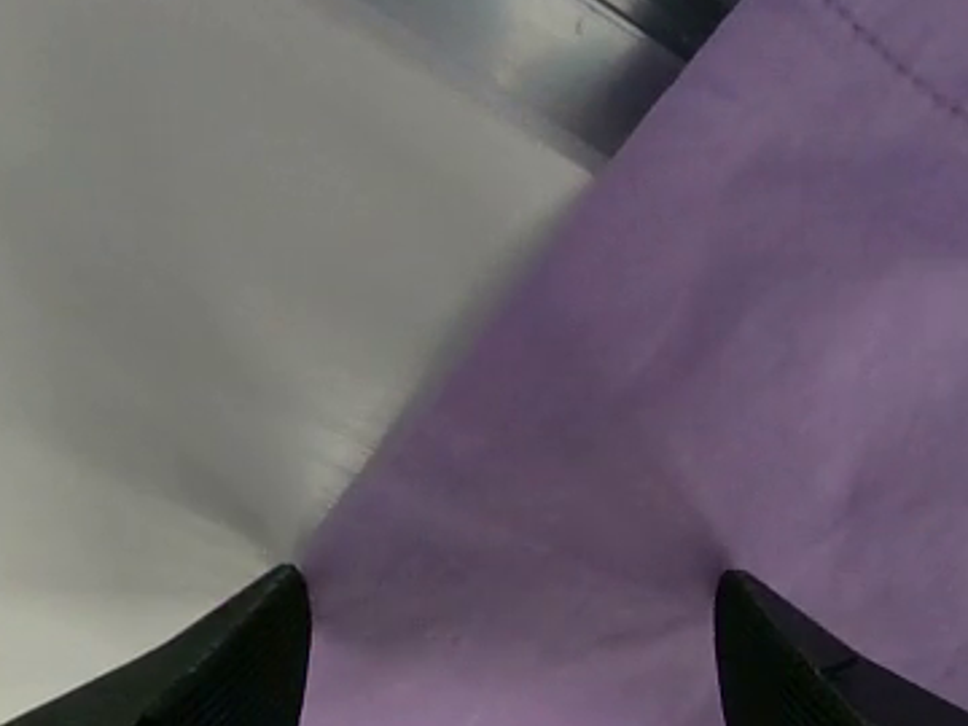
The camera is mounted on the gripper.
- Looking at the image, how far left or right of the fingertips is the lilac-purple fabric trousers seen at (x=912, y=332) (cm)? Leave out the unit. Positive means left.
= -5.5
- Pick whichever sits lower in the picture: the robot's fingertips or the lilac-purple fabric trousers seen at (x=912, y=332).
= The robot's fingertips.
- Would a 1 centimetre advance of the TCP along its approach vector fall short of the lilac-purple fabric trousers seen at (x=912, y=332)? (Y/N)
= Y.
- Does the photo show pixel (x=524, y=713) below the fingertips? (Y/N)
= Y.
